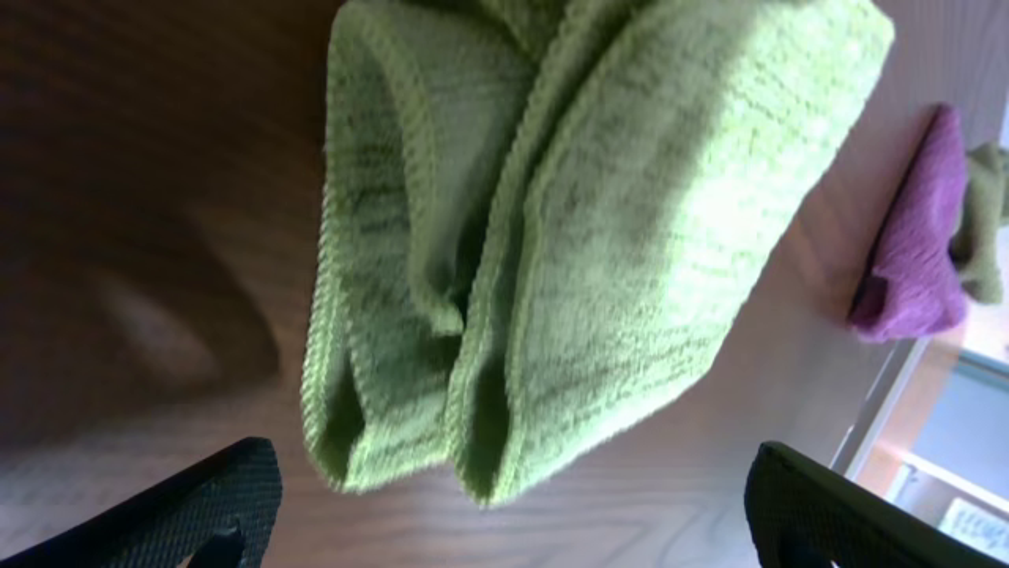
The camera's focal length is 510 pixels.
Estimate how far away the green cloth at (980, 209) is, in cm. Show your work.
Physical size ≈ 13.7 cm
Opposite edges: (974, 296), (986, 144)
Apparent size = √((986 − 974)² + (296 − 144)²) = 152 px
Distance = focal length × physical size / apparent size = 510 × 13.7 / 152 = 46.0 cm
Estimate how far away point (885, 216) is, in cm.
42.7
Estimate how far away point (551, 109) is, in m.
0.084
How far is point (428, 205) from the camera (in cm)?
8.0
